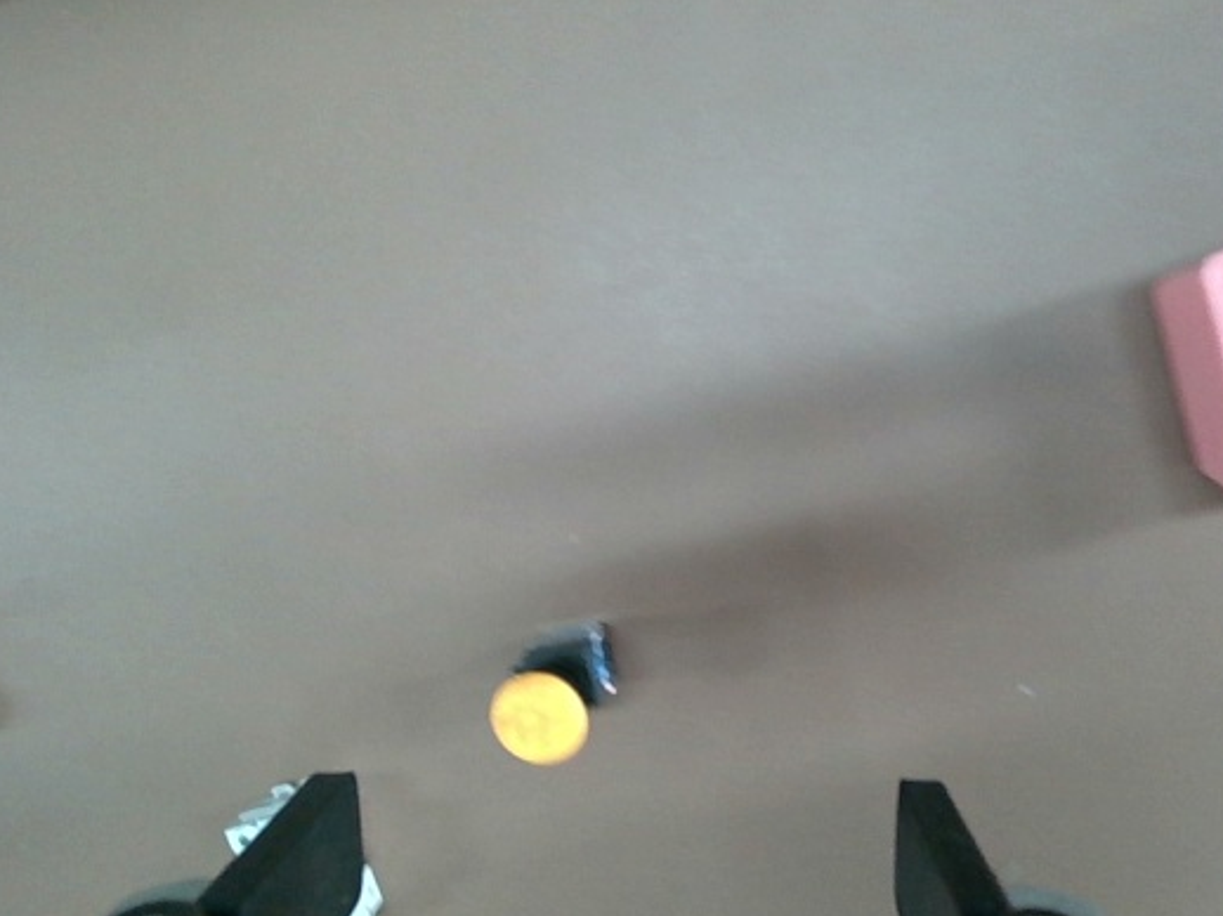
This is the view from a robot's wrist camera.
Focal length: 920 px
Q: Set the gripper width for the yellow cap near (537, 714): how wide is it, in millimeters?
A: Maybe 43 mm.
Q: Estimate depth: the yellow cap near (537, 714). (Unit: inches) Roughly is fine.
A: It's about 15 in away.
